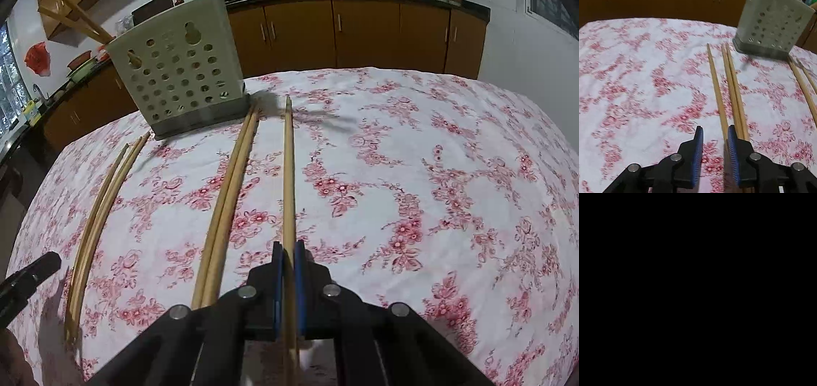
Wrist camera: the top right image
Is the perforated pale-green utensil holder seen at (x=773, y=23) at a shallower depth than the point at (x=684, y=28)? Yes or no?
Yes.
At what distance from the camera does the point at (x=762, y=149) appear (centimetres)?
Approx. 14.3 centimetres.
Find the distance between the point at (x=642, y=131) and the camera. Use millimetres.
Approx. 143 millimetres.
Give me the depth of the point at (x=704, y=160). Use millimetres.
Approx. 132 millimetres.
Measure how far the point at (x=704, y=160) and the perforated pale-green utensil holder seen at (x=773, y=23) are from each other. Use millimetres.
Approx. 250 millimetres.
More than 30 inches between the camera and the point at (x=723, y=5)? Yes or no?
Yes.
